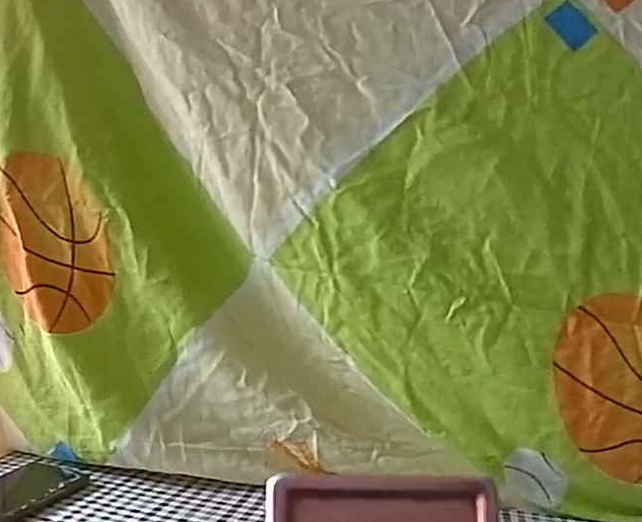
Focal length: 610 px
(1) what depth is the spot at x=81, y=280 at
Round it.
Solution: 0.50 metres
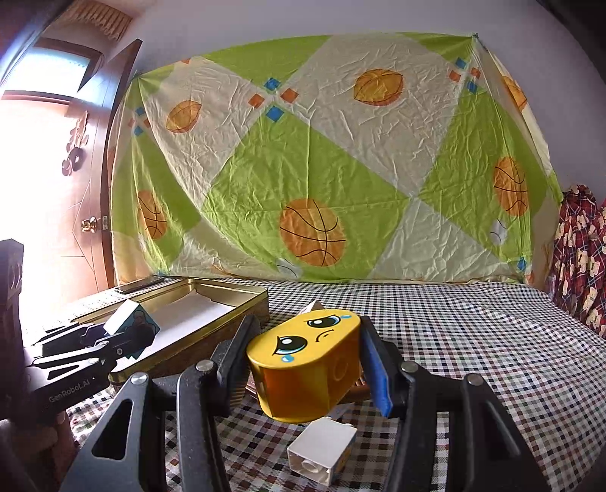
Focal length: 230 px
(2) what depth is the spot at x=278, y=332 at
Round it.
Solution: 0.10 metres
